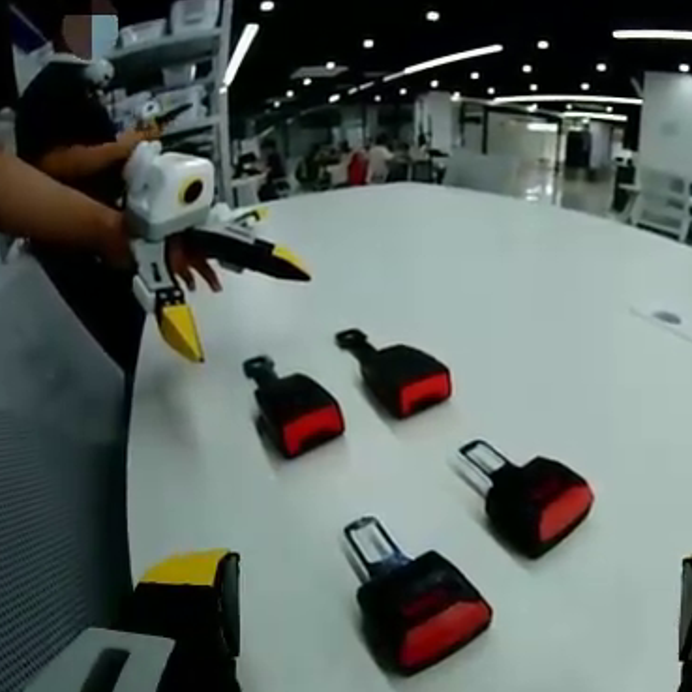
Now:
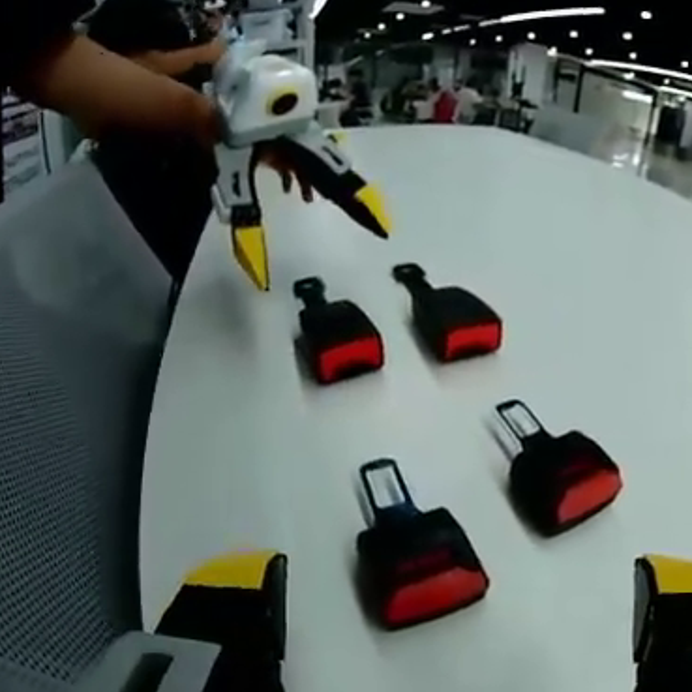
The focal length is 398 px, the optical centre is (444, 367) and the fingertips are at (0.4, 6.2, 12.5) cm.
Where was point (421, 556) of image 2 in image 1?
[421, 599]
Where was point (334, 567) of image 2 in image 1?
[340, 624]
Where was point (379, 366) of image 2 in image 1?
[341, 431]
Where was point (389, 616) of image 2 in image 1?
[403, 661]
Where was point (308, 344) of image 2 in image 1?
[269, 421]
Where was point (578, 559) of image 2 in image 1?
[569, 573]
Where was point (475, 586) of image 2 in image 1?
[480, 616]
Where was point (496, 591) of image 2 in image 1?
[499, 618]
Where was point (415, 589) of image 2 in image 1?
[423, 631]
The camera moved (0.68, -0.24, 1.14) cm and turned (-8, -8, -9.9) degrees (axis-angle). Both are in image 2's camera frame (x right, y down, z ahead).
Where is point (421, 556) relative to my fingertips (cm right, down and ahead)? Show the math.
Match in image 1: (421, 599)
Lens distortion: too large to triangulate
Depth: about 15.6 cm
Right of the camera: about -1.0 cm
Down from the camera: about 8.1 cm
Offset = (right, down, depth) - fingertips = (-1.0, 8.1, 15.6) - (0.4, 6.2, 12.5) = (-1.4, 1.9, 3.1) cm
Is that point where the fingertips would close? no
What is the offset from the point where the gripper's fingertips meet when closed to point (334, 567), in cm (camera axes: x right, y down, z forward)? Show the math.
Match in image 1: (340, 624)
Lens distortion: too large to triangulate
Depth: about 17.4 cm
Right of the camera: about -5.4 cm
Down from the camera: about 9.9 cm
Offset = (right, down, depth) - fingertips = (-5.4, 9.9, 17.4) - (0.4, 6.2, 12.5) = (-5.8, 3.7, 4.9) cm
Is that point where the fingertips would close? no
